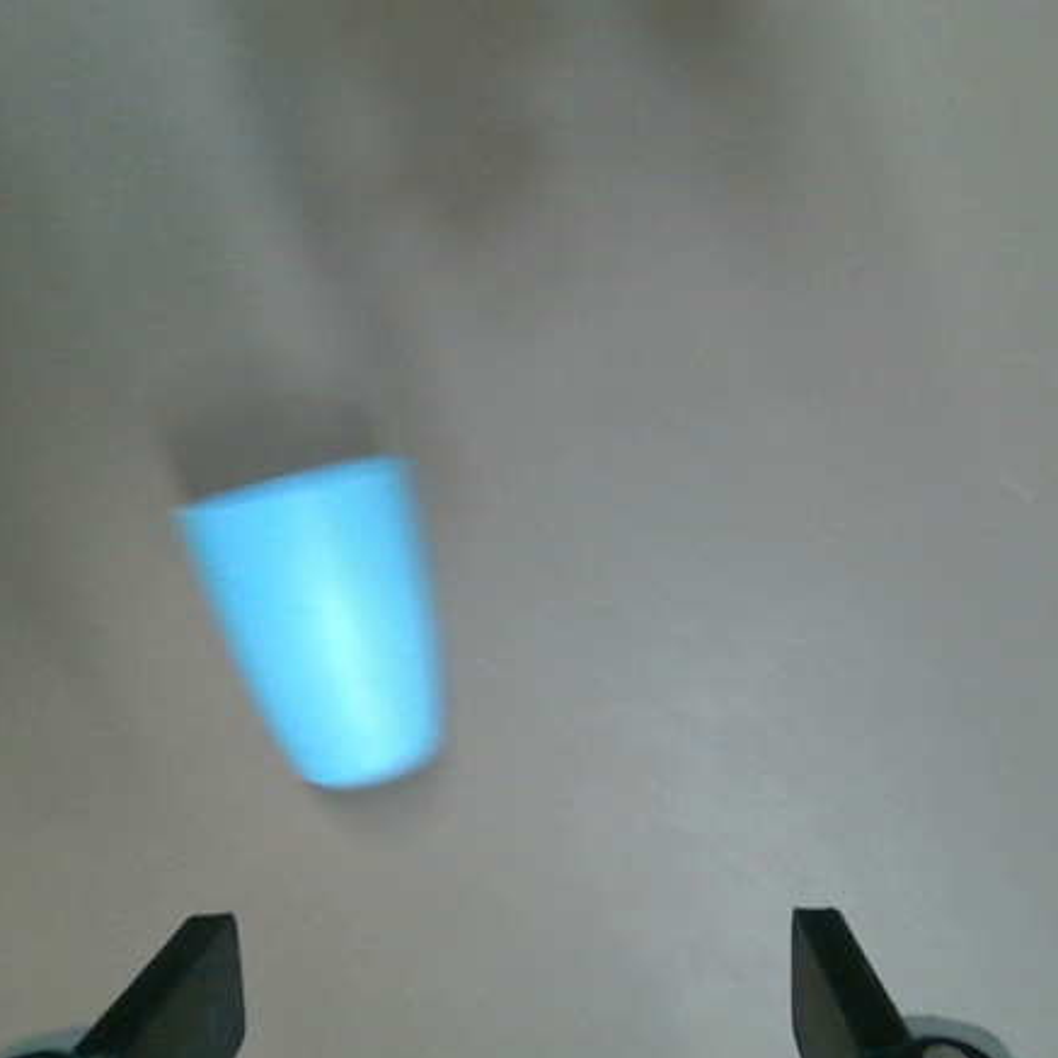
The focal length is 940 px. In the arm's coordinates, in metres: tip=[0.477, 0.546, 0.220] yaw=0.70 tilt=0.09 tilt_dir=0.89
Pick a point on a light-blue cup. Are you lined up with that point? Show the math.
Light-blue cup: at (313, 562)
Spot straight below the gripper: (501, 679)
Offset right in the image ≈ -0.062 m
Offset up in the image ≈ 0.054 m
Image right, in the arm's axes = (cos(yaw), sin(yaw)) = (cos(0.70), sin(0.70)) = (0.765, 0.644)
Image up, in the arm's axes = (-sin(yaw), cos(yaw)) = (-0.644, 0.765)
Move = offset right × image right + offset up × image up = -0.062 × (0.765, 0.644) + 0.054 × (-0.644, 0.765) = (-0.082, 0.001) m
New position = tip + move = (0.477, 0.546) + (-0.082, 0.001) = (0.395, 0.547) m
Length of the move = √((-0.082)² + 0.001²) = 0.082 m
Lined up (within 0.02 m)? 0.082 ≥ 0.02, so no
